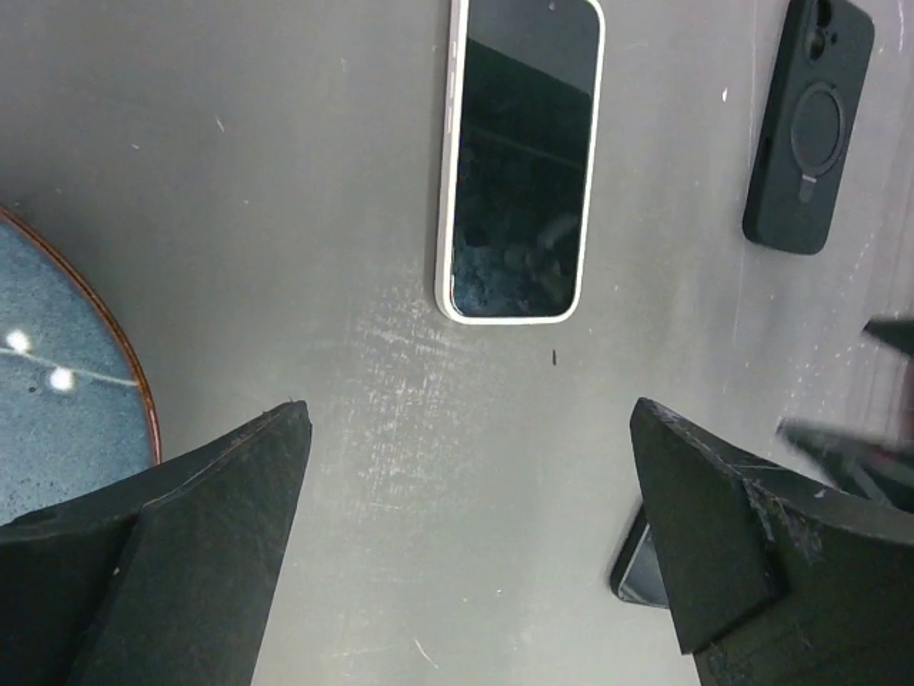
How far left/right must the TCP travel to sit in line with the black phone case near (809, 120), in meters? Roughly 0.208 meters right.
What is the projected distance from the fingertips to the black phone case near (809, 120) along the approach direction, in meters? Roughly 0.243 meters.
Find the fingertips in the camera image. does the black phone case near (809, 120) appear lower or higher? In the camera image, the black phone case near (809, 120) appears higher than the fingertips.
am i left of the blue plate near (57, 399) no
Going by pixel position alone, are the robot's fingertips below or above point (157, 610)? The robot's fingertips appear above point (157, 610) in the shot.
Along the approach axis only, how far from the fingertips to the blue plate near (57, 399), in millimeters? 21 millimeters forward.
